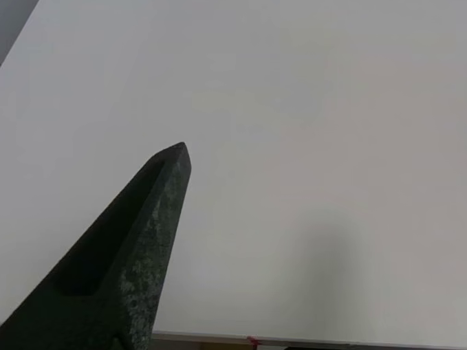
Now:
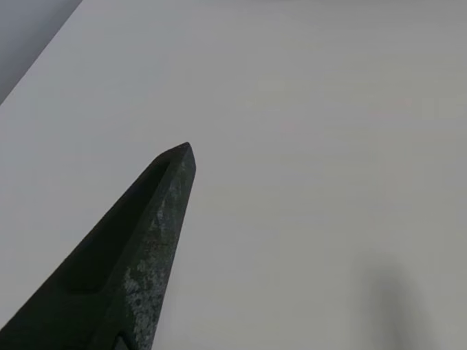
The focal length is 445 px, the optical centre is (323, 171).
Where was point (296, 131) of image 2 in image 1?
[332, 40]
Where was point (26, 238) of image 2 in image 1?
[101, 102]
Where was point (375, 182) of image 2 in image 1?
[395, 96]
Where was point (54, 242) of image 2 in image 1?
[126, 109]
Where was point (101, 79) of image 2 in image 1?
out of view
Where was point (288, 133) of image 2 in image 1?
[325, 40]
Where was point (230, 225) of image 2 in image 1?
[272, 115]
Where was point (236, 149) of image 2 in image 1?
[279, 49]
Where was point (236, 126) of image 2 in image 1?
[279, 26]
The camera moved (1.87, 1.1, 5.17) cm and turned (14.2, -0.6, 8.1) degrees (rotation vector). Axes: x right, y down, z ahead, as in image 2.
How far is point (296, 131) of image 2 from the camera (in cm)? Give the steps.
In image 1: (332, 40)
Lens distortion: small
Without the rotation = (332, 40) rotated by (-14.2, 0.6, -8.1) degrees = (326, 153)
Parallax in x = 326 − 296 = 30 px
Pixels from centre = 326 − 323 = 3 px
Depth = (focal length × move right − pixels from centre × move ahead) / parallax = (445 × 1.87 − 3 × 5.17) / 30 = (832.15 − 15.51) / 30 = 816.64 / 30 = 27.2 cm
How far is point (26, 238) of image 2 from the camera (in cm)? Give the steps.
In image 1: (101, 102)
Lens distortion: small
Without the rotation = (101, 102) rotated by (-14.2, 0.6, -8.1) degrees = (107, 244)
Parallax in x = 107 − 26 = 81 px
Pixels from centre = 107 − 323 = -216 px
Depth = (focal length × move right − pixels from centre × move ahead) / parallax = (445 × 1.87 − (-216) × 5.17) / 81 = (832.15 − (-1116.72)) / 81 = 1948.87 / 81 = 24.1 cm
